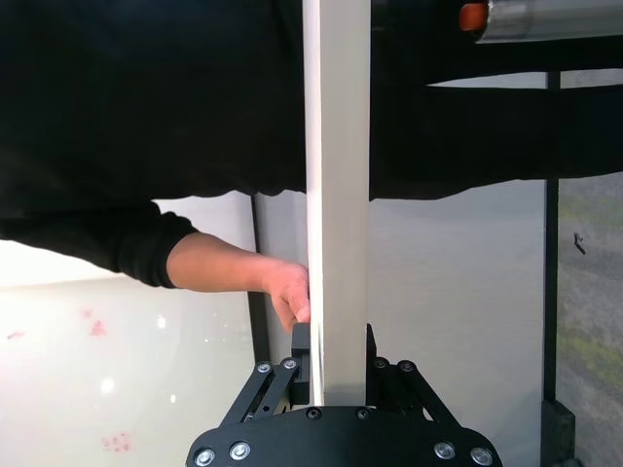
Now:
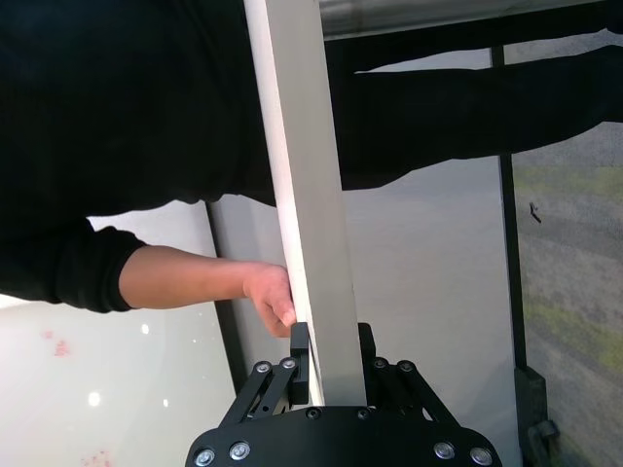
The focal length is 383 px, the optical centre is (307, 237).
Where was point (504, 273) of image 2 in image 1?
[540, 302]
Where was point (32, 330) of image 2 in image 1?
[73, 307]
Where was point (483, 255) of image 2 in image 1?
[519, 281]
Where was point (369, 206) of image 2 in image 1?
[410, 221]
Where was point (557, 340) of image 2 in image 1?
[592, 375]
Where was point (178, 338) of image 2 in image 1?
[209, 330]
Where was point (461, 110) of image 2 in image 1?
[530, 131]
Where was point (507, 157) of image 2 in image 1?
[554, 185]
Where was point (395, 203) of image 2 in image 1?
[436, 221]
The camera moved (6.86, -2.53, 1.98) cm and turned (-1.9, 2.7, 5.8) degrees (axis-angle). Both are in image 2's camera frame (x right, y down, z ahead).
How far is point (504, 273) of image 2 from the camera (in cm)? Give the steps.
In image 1: (540, 302)
Lens distortion: small
Without the rotation = (540, 302) rotated by (1.9, -2.7, -5.8) degrees = (520, 265)
Parallax in x = 520 - 504 = 16 px
Pixels from centre = 520 - 307 = 213 px
Depth = (focal length × move right - pixels from centre × move ahead) / parallax = (383 × 6.86 - 213 × 1.98) / 16 = (2627.38 - 421.74) / 16 = 2205.64 / 16 = 137.9 cm
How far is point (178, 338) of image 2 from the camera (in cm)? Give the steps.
In image 1: (209, 330)
Lens distortion: small
Without the rotation = (209, 330) rotated by (1.9, -2.7, -5.8) degrees = (200, 328)
Parallax in x = 200 - 178 = 22 px
Pixels from centre = 200 - 307 = -107 px
Depth = (focal length × move right - pixels from centre × move ahead) / parallax = (383 × 6.86 - (-107) × 1.98) / 22 = (2627.38 - (-211.86)) / 22 = 2839.24 / 22 = 129.1 cm
